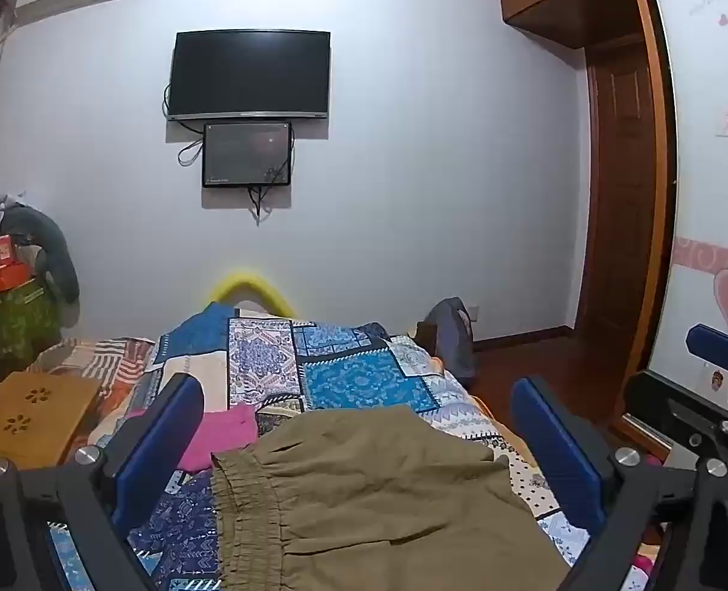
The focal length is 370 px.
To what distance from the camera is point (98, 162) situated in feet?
4.401

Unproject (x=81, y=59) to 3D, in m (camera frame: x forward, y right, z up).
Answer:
(1.150, -1.407, 1.145)

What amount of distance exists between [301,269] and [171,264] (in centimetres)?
63.2

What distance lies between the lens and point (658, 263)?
3.498 ft

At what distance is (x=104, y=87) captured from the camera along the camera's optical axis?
4.078ft

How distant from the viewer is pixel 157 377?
0.769m

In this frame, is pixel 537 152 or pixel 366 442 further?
pixel 537 152

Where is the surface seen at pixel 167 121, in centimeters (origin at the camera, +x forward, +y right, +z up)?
(139.9, -91.0, 79.2)

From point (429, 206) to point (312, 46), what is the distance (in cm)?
100.1

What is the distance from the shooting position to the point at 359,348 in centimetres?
94.2

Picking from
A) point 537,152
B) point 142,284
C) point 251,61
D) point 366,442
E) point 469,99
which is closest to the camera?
point 366,442

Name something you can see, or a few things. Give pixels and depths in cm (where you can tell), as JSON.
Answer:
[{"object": "patchwork bed cover", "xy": [356, 372], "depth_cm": 82.2}, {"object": "pink garment", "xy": [223, 435], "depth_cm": 61.1}, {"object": "cluttered green basket", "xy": [2, 305]}, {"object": "wooden lap tray", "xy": [17, 426]}, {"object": "grey bag", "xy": [455, 329], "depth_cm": 182.9}]

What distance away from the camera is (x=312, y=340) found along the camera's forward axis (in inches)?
38.41

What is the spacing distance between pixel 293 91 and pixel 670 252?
1721 millimetres

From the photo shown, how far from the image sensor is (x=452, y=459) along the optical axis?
49.6 centimetres

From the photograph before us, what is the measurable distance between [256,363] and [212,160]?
3.404 feet

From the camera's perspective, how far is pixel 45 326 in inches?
49.68

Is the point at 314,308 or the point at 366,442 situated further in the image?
the point at 314,308
